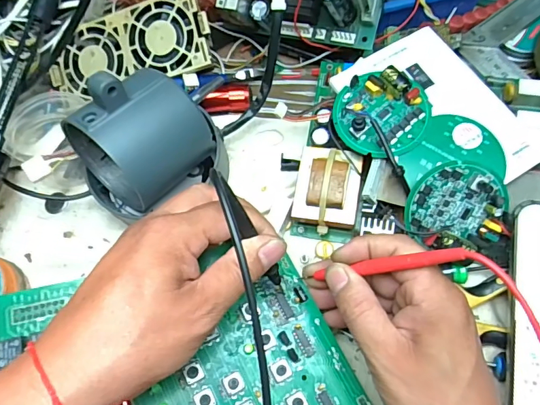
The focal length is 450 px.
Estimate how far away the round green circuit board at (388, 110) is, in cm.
32.6
